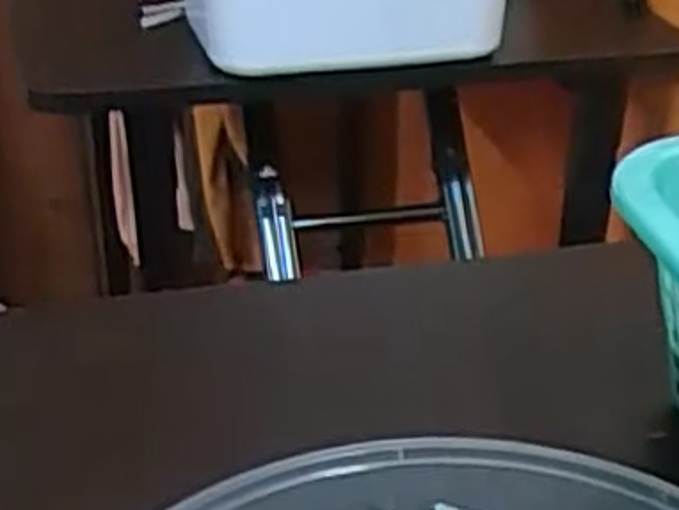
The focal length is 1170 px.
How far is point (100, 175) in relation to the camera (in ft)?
5.586

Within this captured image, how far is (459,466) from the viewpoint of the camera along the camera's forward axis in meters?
0.396

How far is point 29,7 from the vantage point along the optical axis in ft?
4.913

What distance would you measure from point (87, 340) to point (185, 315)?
4.6 centimetres

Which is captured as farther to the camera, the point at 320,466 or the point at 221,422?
the point at 221,422

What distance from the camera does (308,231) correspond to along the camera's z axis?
985 millimetres

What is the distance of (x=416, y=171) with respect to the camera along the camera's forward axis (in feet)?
3.446

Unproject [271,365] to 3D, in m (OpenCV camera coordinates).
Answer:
(-0.032, 0.052, 0.553)

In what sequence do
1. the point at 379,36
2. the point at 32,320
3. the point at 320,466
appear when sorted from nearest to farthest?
the point at 320,466
the point at 32,320
the point at 379,36

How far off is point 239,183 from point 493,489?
1.266 m

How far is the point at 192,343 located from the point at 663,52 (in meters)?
0.508

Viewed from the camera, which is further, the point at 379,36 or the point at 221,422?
the point at 379,36

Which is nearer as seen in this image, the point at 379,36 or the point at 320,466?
the point at 320,466

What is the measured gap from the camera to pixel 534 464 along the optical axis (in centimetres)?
39.5

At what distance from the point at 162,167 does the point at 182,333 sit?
112.8 cm

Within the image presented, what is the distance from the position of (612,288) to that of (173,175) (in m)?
1.202

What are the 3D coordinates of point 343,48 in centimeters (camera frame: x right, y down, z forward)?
(0.4, -15.0, 86.6)

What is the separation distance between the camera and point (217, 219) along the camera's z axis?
5.599 ft

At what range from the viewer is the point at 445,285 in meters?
0.556

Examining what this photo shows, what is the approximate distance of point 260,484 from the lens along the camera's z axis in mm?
381

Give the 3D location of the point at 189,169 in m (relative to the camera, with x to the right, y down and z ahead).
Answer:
(-0.205, -0.116, 1.648)

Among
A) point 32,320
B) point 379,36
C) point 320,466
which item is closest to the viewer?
point 320,466

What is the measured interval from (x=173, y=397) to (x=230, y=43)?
1.406ft
